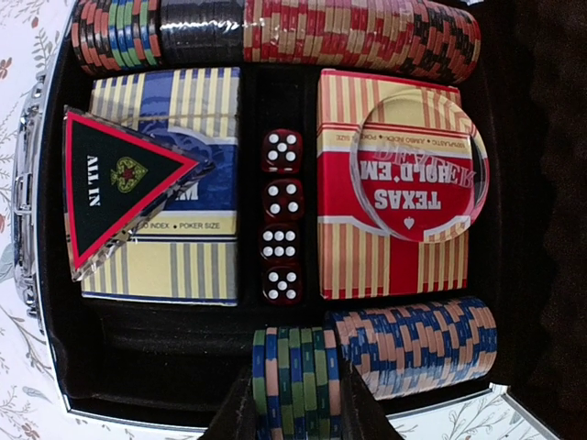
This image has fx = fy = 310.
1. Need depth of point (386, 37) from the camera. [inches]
4 inches.
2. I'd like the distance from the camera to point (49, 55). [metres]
0.13 metres.
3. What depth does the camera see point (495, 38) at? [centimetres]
11 centimetres.
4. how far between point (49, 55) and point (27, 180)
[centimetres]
8 centimetres.
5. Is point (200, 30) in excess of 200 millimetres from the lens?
No.
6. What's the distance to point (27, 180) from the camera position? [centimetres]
13 centimetres.
